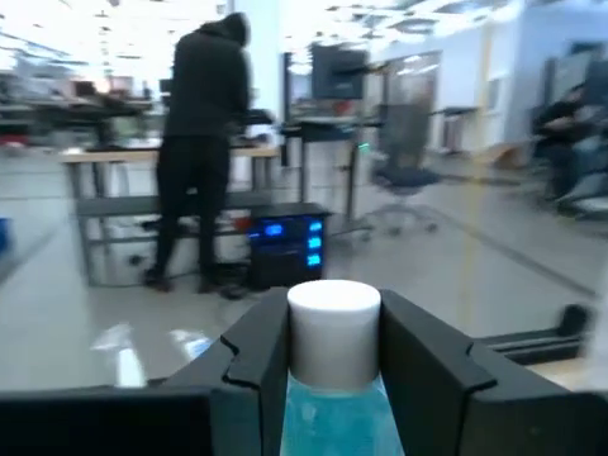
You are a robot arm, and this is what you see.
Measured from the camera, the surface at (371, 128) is 10.4 ft away.
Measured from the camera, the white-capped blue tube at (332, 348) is 0.3 ft away.
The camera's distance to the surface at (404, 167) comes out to 12.0 ft.
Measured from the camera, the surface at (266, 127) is 9.6 ft away.
